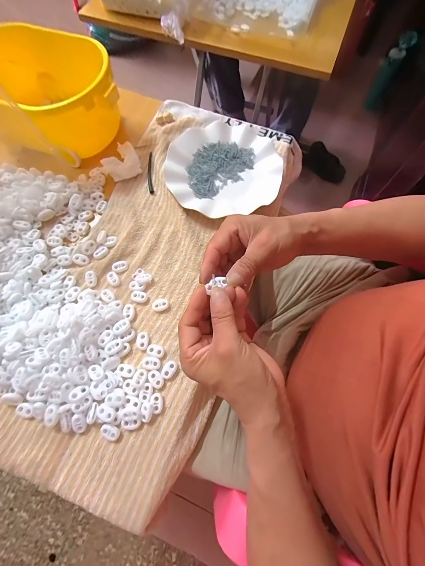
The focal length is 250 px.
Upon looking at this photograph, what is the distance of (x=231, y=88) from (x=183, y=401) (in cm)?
113.6

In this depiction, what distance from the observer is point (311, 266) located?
15.88 inches

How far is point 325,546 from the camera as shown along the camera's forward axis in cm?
21.3

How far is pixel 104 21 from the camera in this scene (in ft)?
1.911

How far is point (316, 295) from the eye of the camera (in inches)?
16.08

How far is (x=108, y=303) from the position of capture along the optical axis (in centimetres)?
33.8

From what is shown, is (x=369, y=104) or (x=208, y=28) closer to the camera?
(x=208, y=28)

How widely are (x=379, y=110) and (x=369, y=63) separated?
8.43 inches

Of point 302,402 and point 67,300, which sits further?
point 67,300

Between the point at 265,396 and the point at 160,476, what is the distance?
167 mm

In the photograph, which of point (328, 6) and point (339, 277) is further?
point (328, 6)

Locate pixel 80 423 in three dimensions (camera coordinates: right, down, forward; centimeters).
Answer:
(-15.1, 16.0, 28.7)

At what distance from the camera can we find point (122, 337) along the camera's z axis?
1.064 ft

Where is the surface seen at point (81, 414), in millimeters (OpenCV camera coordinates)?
(-150, 150, 289)

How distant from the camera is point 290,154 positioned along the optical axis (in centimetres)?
43.6

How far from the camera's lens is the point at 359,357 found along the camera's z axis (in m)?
0.273

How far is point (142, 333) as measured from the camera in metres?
0.326

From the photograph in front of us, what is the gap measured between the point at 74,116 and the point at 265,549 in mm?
537

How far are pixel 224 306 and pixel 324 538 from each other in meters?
0.216

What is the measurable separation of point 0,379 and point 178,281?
0.788 ft

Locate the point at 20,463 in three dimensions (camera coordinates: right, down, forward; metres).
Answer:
(-0.214, 0.201, 0.282)

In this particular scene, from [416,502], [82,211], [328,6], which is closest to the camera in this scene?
[416,502]

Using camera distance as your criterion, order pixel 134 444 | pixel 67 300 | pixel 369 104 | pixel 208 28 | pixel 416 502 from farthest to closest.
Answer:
pixel 369 104, pixel 208 28, pixel 67 300, pixel 134 444, pixel 416 502
